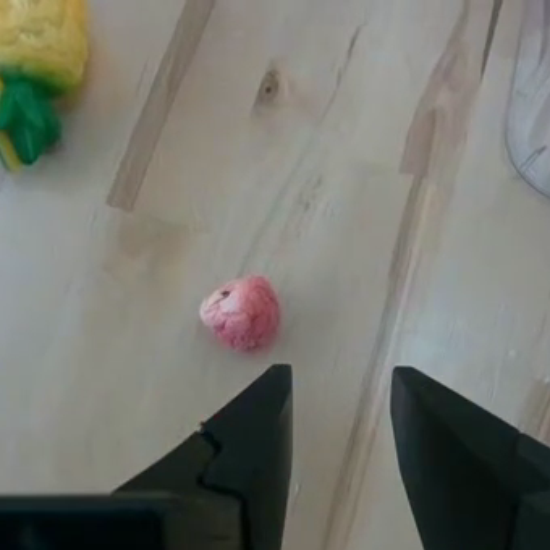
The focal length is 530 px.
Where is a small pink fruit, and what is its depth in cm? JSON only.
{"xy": [243, 313], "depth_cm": 18.1}
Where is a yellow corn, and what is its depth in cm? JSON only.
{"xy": [15, 50], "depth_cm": 18.4}
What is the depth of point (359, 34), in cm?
22.2
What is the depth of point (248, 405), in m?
0.084
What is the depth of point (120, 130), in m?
0.216
